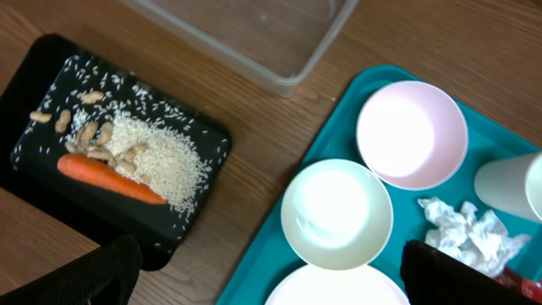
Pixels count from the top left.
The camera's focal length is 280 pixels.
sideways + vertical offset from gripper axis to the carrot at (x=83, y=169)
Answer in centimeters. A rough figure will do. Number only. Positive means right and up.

(-22, -9)

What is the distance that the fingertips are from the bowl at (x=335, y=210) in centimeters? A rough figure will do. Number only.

25

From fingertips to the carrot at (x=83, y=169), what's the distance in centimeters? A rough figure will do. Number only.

32

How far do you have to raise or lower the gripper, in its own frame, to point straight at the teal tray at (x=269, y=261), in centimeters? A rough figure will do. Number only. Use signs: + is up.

-20

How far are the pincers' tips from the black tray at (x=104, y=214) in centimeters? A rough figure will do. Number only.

33

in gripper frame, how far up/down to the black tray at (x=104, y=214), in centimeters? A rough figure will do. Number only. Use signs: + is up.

-15

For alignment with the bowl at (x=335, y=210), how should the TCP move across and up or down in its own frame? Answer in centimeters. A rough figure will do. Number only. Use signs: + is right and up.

(8, -13)

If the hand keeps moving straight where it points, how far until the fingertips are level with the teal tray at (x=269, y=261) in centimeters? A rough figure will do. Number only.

17

